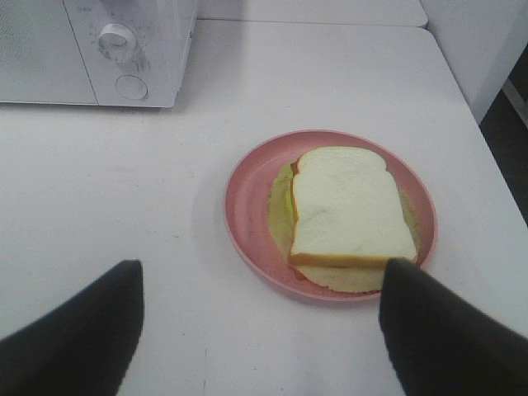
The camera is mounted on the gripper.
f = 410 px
**Is the sandwich near (351,206) positioned to the left or right of the gripper in this frame?**
right

**How far forward is the sandwich near (351,206), measured from the fingertips along where the gripper points?**
0.251 meters

